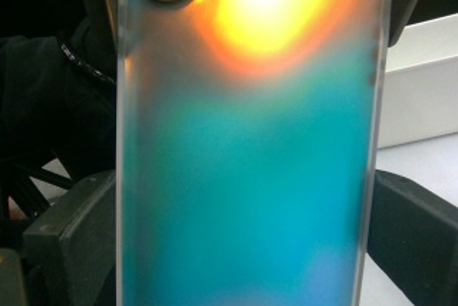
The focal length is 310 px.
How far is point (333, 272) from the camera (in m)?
0.079
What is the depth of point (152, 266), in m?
0.077
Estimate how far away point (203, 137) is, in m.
0.072
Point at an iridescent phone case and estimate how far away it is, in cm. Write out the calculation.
Position in the image: (249, 73)
Edges: (118, 172), (371, 172)
Span in pixels = 371 - 118 = 253 px
Actual span ~ 6.2 cm
Depth = focal length * actual span / span in pixels = 310 * 6.2 / 253 = 7.6 cm
